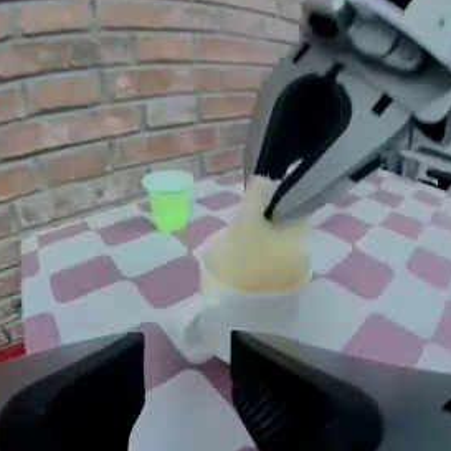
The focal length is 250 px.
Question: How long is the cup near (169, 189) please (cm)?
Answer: about 9.6 centimetres

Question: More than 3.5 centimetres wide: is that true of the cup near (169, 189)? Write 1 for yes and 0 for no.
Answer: 1

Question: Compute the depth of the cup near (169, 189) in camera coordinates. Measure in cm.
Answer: about 37.3 centimetres

